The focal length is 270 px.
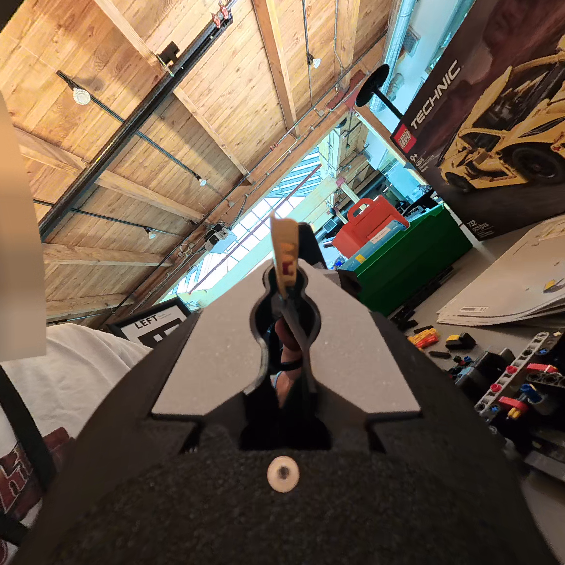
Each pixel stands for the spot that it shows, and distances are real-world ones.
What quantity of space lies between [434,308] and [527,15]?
33.2cm

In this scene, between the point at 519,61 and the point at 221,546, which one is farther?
the point at 519,61

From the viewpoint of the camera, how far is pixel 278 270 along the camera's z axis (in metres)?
0.113

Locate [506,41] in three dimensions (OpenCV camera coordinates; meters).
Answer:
(0.240, -0.257, 0.289)

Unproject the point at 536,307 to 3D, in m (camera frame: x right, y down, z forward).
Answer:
(0.201, 0.020, 0.207)

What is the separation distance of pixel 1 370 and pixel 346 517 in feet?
1.225

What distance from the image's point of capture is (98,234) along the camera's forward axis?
159.93 inches

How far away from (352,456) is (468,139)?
488 mm

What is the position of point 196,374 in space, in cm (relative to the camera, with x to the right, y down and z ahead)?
(-2.3, 2.5, 7.3)

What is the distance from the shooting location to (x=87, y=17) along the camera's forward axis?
83.45 inches

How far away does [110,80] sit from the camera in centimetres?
255.9

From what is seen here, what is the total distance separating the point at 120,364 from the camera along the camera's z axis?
377 mm

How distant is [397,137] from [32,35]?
9.501ft

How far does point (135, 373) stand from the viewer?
0.242 feet

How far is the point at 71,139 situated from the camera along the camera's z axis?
274.1 cm

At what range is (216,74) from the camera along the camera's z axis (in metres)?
3.301

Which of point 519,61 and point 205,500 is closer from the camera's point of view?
point 205,500

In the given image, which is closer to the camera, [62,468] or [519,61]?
[62,468]

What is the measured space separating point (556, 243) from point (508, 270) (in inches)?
2.00

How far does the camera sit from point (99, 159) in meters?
2.609

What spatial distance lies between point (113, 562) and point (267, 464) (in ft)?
0.084
